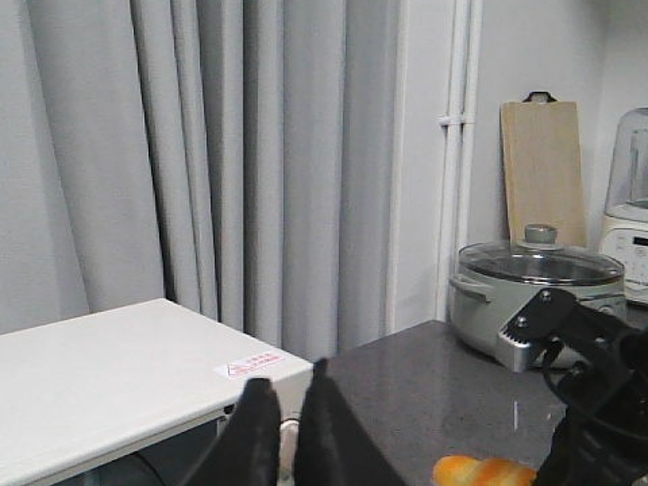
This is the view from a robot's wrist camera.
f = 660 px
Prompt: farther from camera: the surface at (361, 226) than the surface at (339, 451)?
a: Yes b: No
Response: a

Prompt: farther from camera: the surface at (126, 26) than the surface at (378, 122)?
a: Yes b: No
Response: b

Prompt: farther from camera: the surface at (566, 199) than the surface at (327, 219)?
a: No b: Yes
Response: b

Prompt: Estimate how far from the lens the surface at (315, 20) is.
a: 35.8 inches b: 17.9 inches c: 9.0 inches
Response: a

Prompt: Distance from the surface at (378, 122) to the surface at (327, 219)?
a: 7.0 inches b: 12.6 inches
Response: a

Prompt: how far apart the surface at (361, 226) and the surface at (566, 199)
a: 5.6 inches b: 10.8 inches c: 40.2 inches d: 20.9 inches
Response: d

